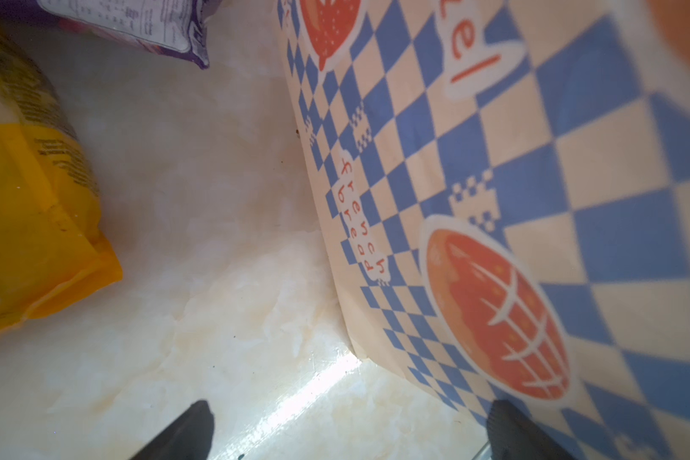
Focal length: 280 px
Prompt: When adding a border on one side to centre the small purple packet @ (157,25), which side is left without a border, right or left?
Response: right

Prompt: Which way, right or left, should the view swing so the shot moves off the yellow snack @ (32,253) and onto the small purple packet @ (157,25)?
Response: right

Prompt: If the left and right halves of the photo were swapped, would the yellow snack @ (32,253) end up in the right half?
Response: yes

